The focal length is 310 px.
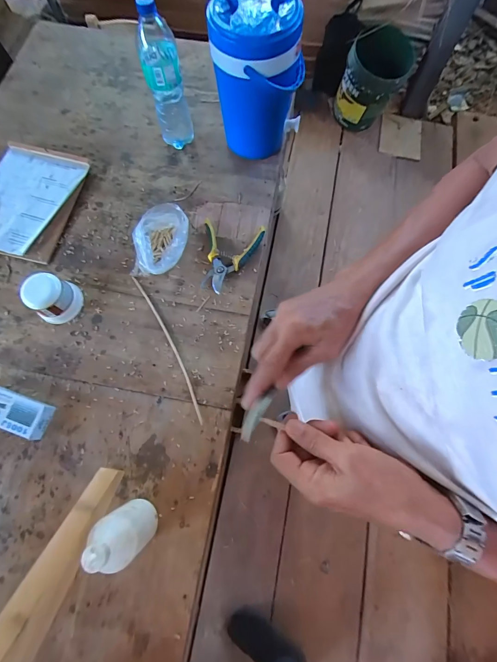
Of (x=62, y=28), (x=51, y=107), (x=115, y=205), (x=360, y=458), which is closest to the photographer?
(x=360, y=458)

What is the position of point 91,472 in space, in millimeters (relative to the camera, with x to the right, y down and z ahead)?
(-293, 263, 577)

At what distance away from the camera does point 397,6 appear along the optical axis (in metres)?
1.566

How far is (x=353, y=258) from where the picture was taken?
5.286 feet

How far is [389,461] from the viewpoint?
0.848 feet

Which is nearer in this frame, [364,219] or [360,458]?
[360,458]

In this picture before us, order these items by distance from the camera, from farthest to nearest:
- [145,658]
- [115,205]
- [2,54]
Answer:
[2,54] → [115,205] → [145,658]

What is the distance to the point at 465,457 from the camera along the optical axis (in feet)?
0.725

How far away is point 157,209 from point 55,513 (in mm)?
612

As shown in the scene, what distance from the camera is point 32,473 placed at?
22.91 inches

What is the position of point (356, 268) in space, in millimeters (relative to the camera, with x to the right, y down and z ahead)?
(116, -68, 332)

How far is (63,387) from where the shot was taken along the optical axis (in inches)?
24.54

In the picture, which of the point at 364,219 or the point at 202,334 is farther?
the point at 364,219

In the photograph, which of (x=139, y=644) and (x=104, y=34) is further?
(x=104, y=34)

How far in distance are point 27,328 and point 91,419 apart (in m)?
0.247

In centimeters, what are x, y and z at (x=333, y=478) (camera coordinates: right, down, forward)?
(7.0, 12.2, 25.7)

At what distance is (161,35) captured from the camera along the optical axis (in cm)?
59.2

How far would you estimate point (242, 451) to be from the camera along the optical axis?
48.27 inches

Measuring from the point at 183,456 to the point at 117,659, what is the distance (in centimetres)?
31.4

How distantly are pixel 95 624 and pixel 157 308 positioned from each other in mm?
554

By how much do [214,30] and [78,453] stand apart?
80.8cm

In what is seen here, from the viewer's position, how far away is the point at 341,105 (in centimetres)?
173.8

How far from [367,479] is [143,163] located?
0.827m
